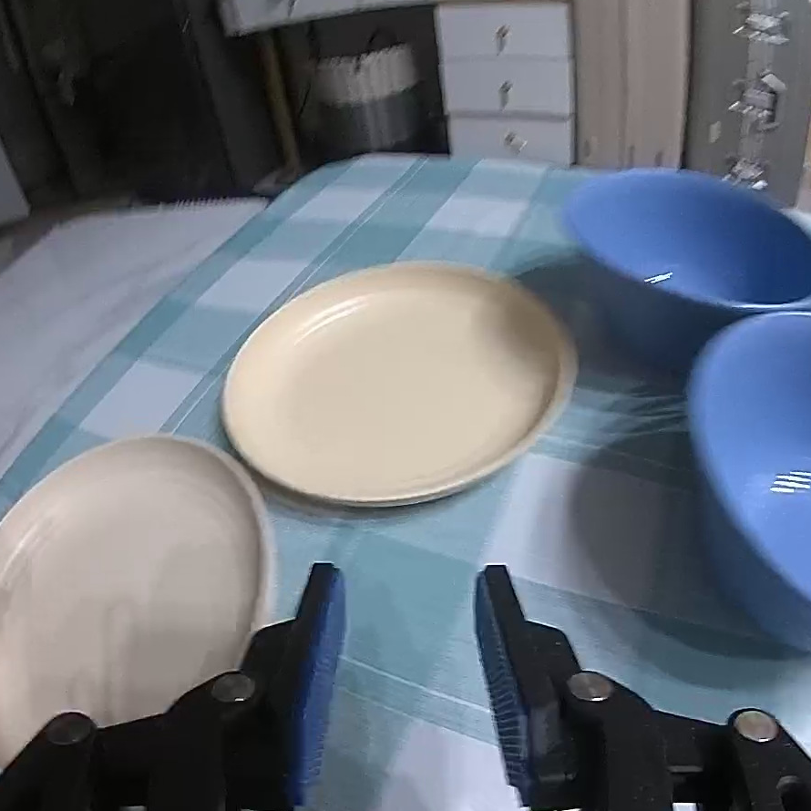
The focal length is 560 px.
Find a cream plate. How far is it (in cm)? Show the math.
Location: (394, 384)
Edge pixels: (226, 427), (570, 341)
Apparent size = √((570 − 226)² + (427 − 341)²) = 355 px
Real size ≈ 19.7 cm
Depth = focal length × real size ÷ apparent size = 560 × 19.7 ÷ 355 = 31.1 cm
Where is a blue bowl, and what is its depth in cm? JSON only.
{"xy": [698, 252], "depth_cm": 33.8}
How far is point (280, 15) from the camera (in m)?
1.21
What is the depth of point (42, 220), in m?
1.93
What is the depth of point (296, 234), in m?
0.50
